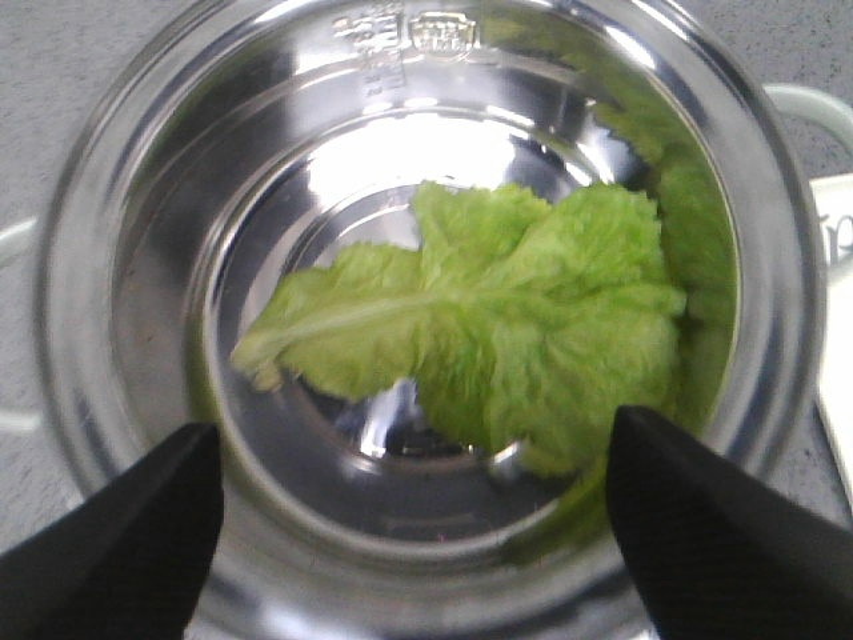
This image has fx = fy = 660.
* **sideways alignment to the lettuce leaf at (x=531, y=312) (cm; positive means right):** 4.6
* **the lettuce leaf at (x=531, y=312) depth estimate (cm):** 24.6
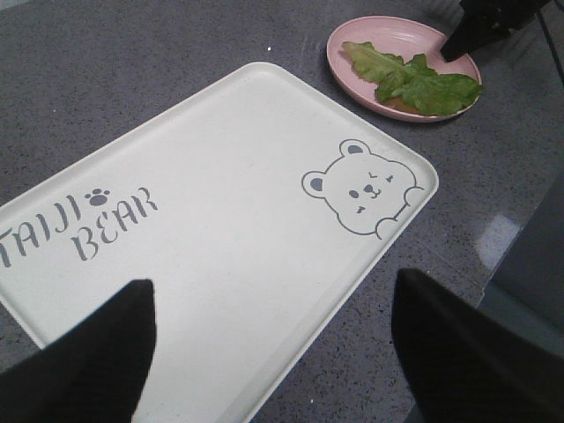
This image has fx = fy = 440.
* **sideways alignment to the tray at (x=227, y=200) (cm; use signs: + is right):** -3.8
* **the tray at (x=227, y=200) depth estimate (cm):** 41.8
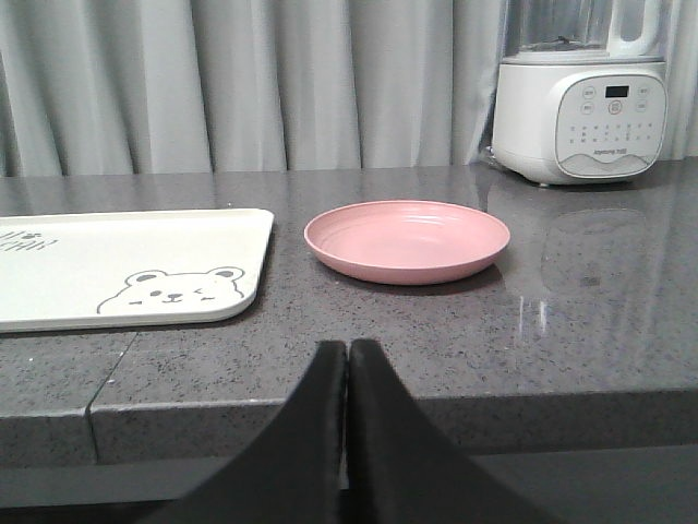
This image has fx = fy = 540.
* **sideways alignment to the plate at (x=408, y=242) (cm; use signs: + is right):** 6.5
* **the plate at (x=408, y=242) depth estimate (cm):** 55.2
